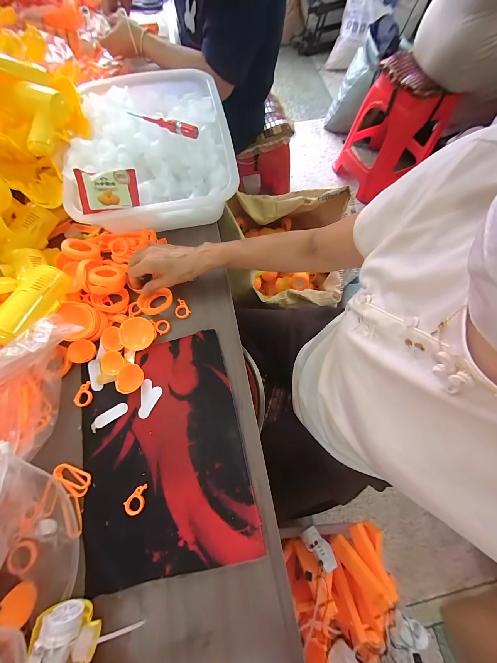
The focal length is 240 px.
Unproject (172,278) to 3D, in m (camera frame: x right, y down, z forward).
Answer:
(-0.123, -0.085, 0.387)

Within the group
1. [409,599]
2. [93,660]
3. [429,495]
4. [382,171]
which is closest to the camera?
[429,495]

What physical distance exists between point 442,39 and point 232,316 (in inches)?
58.26

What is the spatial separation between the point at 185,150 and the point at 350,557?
2.686ft

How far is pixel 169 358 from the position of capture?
1.299 feet

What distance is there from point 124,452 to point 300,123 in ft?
7.189

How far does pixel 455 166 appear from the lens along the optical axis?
0.633 ft

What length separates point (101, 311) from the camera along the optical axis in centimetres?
40.2

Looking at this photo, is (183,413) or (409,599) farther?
(409,599)

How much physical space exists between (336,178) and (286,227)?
0.849m

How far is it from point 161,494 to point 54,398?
22.1 cm

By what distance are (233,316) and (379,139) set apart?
6.167ft

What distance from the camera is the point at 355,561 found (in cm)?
44.8

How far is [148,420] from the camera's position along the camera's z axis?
36.4 cm

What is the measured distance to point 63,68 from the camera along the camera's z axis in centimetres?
60.7

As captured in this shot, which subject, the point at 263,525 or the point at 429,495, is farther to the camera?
the point at 263,525

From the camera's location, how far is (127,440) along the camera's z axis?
0.355 metres

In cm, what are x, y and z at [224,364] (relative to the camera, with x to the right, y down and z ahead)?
(-4.0, 5.4, 39.4)

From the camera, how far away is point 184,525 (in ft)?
1.054

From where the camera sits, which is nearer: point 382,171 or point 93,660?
point 93,660

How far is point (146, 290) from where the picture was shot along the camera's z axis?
0.409m

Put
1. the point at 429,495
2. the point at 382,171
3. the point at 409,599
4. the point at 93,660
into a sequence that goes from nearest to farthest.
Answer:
the point at 429,495
the point at 93,660
the point at 409,599
the point at 382,171

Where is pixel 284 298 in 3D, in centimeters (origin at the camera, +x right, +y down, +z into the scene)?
(10.0, -9.2, 67.0)
